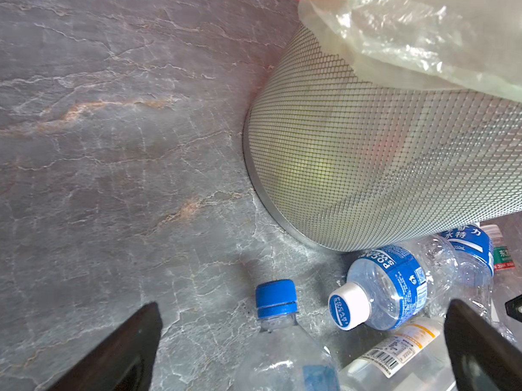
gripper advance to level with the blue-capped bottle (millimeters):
81
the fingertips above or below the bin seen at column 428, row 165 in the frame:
below
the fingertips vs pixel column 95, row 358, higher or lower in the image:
higher
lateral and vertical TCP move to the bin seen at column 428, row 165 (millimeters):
right by 76; up by 5
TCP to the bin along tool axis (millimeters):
87
